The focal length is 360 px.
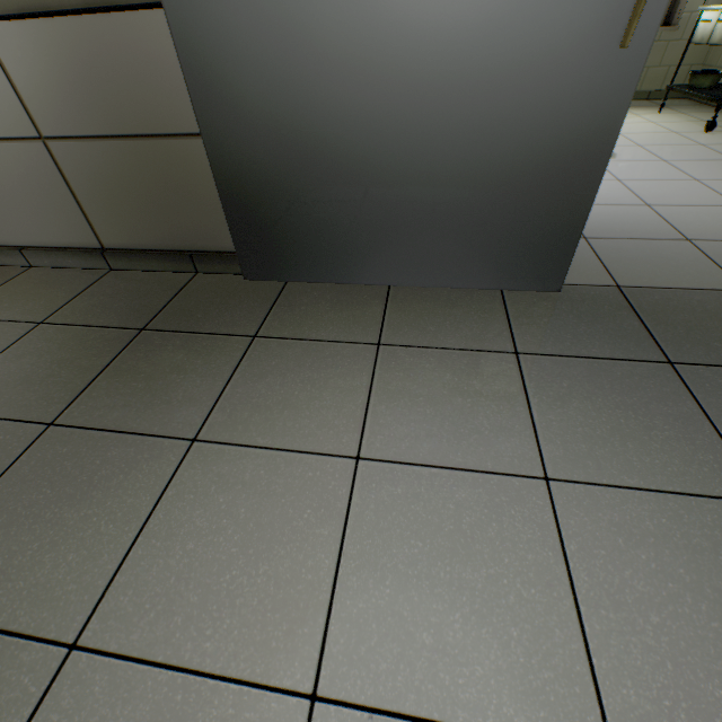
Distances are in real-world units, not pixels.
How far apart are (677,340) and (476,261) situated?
0.78 meters

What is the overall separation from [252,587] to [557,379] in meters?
1.07

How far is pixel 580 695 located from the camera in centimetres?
64

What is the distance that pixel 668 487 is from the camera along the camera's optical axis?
911 millimetres

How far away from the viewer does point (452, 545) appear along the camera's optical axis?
2.74 feet

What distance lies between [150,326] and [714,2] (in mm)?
7037

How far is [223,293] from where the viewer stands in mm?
1706

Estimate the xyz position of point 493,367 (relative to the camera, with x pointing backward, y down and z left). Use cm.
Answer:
(-126, 2, -46)

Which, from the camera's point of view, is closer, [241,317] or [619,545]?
[619,545]

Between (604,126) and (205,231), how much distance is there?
163 centimetres

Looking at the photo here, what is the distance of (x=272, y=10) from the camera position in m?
1.10

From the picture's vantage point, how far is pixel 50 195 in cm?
172

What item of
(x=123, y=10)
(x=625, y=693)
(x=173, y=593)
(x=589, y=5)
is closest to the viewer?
(x=625, y=693)

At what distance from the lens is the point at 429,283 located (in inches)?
64.5

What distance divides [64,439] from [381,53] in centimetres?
155

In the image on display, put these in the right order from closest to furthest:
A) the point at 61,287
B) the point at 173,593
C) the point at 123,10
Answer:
the point at 173,593, the point at 123,10, the point at 61,287

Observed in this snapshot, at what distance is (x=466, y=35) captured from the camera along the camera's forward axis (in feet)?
3.51

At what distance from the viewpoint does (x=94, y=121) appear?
1.46 m

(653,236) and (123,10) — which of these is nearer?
(123,10)

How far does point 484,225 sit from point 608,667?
4.40ft

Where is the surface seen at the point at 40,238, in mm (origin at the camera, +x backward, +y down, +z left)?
(-1899, -644, 1689)

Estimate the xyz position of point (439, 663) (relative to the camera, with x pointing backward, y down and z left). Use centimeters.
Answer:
(-68, 57, -15)
